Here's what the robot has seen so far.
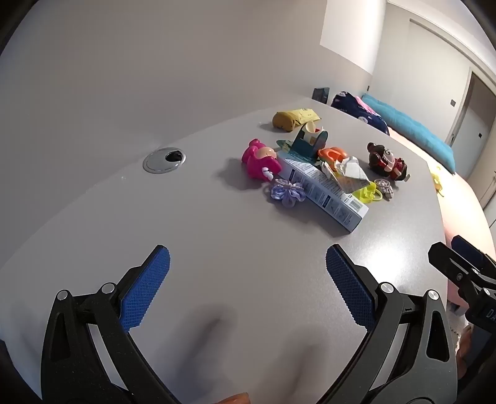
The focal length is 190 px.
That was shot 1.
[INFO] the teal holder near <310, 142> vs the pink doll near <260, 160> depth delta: 3.5cm.
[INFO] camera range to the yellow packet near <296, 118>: 37.5cm.
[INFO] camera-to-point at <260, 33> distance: 28.4cm.
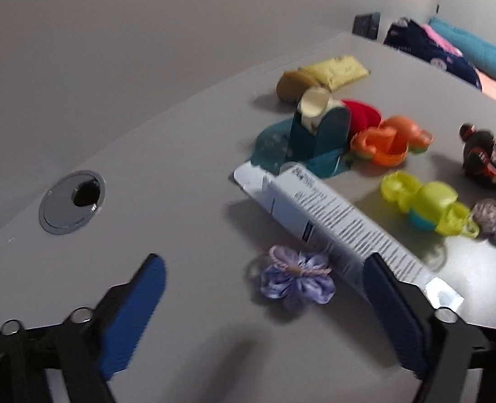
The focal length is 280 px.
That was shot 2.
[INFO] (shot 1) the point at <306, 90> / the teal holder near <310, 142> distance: 46.0cm.
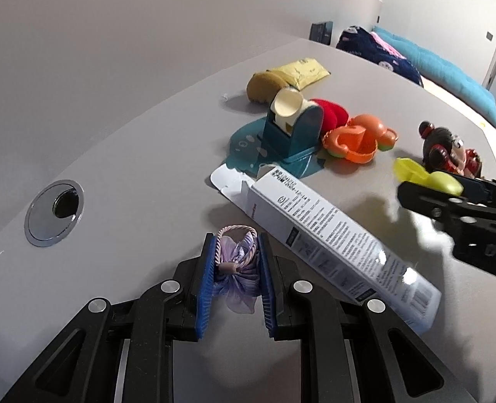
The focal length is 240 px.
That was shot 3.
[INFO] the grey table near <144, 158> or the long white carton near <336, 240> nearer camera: The long white carton.
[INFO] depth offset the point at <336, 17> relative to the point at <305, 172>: 39.8cm.
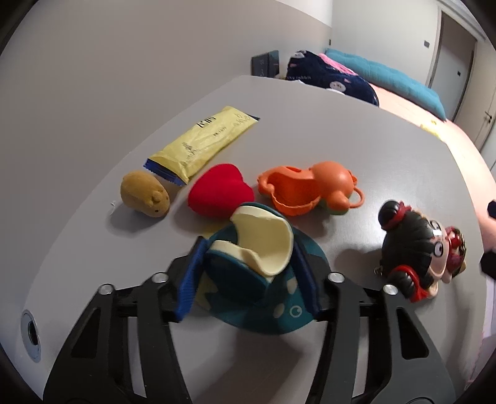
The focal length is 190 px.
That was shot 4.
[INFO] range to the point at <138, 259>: 12.3cm.
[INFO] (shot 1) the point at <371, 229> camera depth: 21.0cm.
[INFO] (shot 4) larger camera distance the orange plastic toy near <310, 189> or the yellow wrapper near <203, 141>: The yellow wrapper.
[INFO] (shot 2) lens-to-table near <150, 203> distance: 19.8cm.
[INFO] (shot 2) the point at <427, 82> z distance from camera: 36.2cm.
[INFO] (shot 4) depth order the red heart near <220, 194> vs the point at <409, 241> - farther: The red heart near <220, 194>.
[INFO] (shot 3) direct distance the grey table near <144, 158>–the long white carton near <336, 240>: 16.1cm.
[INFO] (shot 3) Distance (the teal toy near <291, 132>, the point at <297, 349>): 15.0cm.
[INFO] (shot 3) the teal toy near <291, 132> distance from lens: 17.8cm.
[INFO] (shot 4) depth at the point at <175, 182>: 15.0cm.
